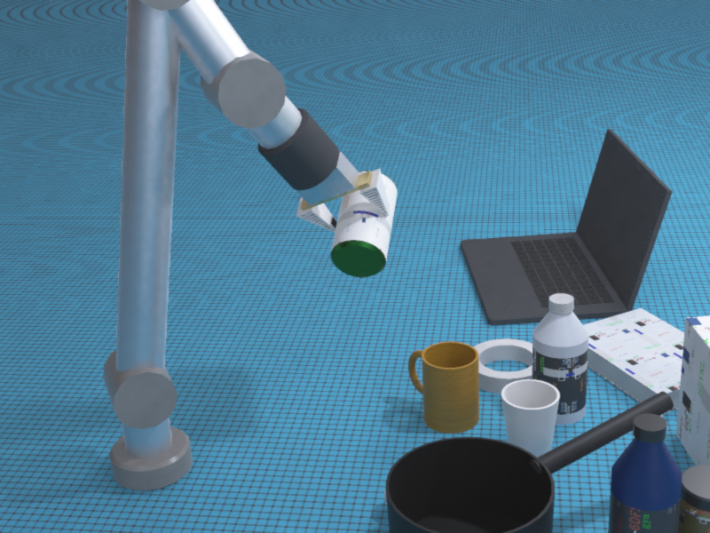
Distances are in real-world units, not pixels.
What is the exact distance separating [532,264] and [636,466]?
31.13 inches

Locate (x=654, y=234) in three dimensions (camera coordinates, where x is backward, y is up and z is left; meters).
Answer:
(-1.490, 0.046, -0.439)

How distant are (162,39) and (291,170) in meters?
0.199

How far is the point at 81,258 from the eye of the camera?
1.881m

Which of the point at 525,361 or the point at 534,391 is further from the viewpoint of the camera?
the point at 525,361

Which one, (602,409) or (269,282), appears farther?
(269,282)

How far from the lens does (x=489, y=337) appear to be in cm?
150.9

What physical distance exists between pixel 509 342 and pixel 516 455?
0.372 metres

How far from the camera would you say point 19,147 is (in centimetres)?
256.9

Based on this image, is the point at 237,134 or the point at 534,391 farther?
the point at 237,134

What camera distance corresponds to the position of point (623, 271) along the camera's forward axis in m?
1.576

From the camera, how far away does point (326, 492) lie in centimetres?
118.5

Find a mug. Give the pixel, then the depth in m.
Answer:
[448,385], 1.254 m

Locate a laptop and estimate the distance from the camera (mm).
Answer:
(579, 256), 1727 mm

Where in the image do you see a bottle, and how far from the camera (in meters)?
(645, 482), 0.939 meters

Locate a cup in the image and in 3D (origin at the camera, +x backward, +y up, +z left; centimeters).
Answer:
(531,421), at (-116.9, -17.8, -20.2)

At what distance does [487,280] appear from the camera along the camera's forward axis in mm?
1663

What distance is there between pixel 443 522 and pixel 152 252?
0.436m

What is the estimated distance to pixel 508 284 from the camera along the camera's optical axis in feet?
5.389

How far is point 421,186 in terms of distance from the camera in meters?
2.129

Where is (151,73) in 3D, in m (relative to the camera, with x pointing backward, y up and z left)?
(-1.047, 0.199, 0.210)
